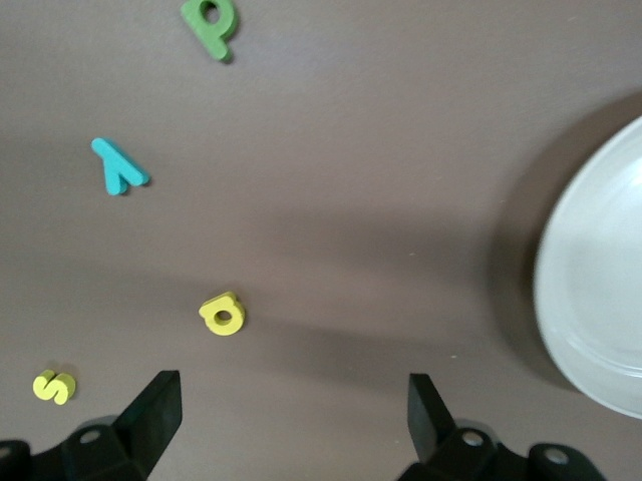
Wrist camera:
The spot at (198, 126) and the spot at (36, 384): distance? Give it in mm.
Around 209 millimetres

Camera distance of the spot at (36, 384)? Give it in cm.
Around 26.3 centimetres

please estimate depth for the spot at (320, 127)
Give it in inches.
Around 8.7 inches

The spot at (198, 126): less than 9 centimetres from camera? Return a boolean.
False

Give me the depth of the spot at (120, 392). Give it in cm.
Around 27.3 centimetres

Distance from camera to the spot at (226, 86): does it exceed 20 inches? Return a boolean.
False

